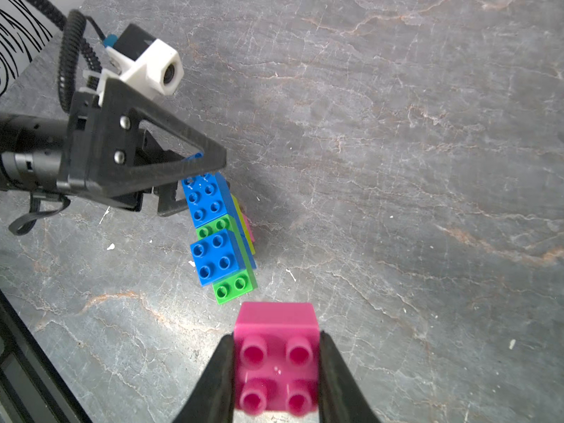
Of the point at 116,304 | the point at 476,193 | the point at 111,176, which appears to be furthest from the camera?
the point at 116,304

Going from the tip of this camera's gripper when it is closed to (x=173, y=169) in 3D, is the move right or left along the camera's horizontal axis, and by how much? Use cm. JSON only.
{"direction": "left", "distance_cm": 7.0}

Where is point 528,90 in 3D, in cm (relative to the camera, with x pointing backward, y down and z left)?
(-27.0, -12.5, -27.4)

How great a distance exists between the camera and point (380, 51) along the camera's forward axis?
0.309m

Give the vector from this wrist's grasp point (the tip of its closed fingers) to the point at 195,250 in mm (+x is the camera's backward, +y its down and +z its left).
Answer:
(-91, -22, 67)

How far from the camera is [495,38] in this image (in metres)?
0.290

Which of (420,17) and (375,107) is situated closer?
(375,107)

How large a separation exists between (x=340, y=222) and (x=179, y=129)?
18.2 centimetres

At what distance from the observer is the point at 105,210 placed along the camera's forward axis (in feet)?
1.026

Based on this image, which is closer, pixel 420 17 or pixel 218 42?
pixel 420 17

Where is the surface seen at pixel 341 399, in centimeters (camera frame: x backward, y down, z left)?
(-6.4, 4.7, -1.6)

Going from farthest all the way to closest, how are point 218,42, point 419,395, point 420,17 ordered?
point 218,42 → point 420,17 → point 419,395

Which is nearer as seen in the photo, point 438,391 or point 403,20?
point 438,391

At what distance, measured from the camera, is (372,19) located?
32.3 cm

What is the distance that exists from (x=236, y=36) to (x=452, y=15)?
0.948 ft

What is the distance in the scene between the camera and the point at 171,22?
0.379m

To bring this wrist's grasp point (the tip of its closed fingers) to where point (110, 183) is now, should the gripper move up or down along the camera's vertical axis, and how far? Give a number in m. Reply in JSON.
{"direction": "up", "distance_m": 0.066}

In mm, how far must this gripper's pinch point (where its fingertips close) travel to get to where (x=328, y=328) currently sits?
166

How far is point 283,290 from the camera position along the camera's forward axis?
0.842 feet

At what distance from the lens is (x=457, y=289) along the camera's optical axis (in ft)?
0.769

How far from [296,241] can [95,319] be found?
257mm

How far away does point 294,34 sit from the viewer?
337mm

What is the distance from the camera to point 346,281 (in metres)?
0.250

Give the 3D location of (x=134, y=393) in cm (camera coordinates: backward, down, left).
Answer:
(-25.3, 18.4, 16.0)

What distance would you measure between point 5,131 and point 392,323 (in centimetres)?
34.8

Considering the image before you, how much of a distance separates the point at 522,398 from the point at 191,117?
446 millimetres

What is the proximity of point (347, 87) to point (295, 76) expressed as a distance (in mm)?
70
